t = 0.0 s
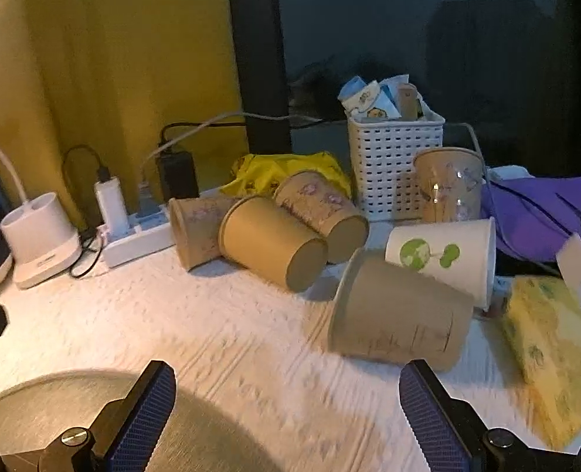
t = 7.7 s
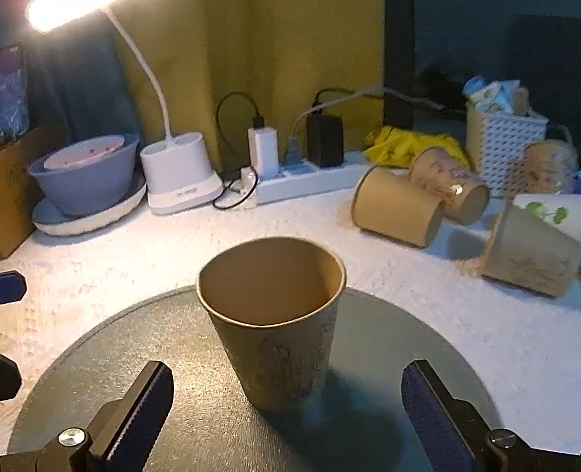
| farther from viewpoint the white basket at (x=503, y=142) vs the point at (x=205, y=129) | point at (x=205, y=129) |
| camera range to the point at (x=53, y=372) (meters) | 0.219 |
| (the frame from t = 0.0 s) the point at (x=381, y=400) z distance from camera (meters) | 0.205 |
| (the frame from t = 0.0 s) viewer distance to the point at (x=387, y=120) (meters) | 0.360 |
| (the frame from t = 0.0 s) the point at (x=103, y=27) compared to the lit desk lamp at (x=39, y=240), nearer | point at (x=103, y=27) |
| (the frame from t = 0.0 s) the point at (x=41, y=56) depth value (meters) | 0.310 |
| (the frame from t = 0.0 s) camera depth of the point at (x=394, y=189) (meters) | 0.386 |
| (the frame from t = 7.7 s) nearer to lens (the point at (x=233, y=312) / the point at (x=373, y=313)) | point at (x=233, y=312) |
